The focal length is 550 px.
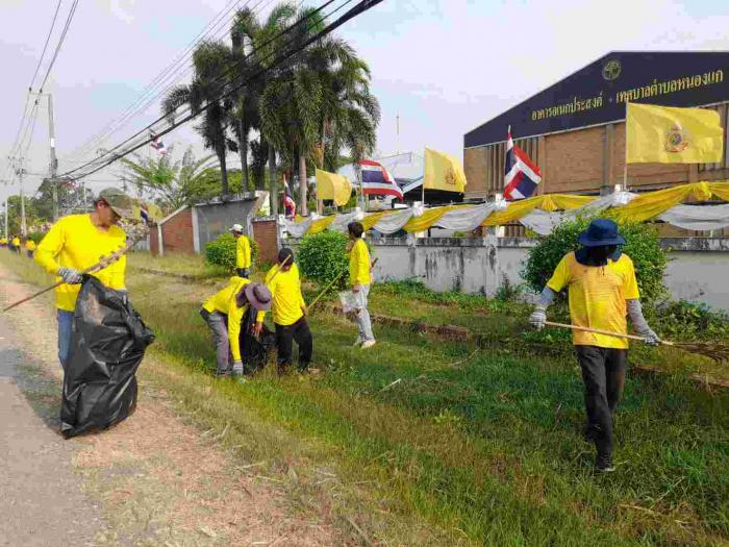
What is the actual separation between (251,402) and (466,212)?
25.1 ft

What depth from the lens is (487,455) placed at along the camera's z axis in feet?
12.4

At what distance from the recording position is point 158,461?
135 inches

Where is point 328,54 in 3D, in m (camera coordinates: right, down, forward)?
(-1.39, -8.43, 21.20)

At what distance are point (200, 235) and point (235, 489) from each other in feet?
74.1

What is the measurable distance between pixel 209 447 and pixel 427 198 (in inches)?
929

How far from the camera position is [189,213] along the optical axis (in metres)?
25.2

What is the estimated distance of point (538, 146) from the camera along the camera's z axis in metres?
19.6

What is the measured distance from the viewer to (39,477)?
3.21 m

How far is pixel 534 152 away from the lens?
65.0 feet

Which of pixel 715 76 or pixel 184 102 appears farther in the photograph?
pixel 184 102

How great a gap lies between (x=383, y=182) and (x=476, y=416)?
10543mm

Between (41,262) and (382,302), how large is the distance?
279 inches

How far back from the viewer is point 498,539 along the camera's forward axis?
2.76 m

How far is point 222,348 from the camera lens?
5656mm

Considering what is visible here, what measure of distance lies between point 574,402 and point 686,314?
3.20 meters

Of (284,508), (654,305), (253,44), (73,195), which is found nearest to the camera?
(284,508)

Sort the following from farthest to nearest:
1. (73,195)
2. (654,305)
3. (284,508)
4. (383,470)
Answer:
(73,195)
(654,305)
(383,470)
(284,508)

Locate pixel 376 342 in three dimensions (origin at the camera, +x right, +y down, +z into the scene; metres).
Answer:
(0.16, 0.93, 7.45)

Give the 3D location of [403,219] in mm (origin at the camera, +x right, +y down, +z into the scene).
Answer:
(900, -1247, 12664)

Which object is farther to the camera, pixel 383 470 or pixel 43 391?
pixel 43 391

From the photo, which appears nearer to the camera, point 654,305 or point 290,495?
point 290,495

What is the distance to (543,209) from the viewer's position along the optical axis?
33.1 feet
